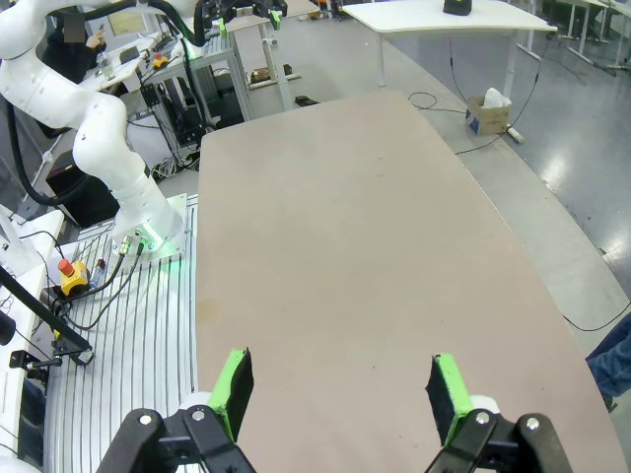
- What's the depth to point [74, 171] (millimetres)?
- 1867 millimetres
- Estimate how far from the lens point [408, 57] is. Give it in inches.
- 124.8 inches
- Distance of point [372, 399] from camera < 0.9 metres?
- Yes
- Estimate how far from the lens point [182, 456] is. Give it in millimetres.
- 90 millimetres
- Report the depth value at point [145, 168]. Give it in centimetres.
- 79.2 centimetres
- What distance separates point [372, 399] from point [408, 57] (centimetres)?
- 360.3 centimetres
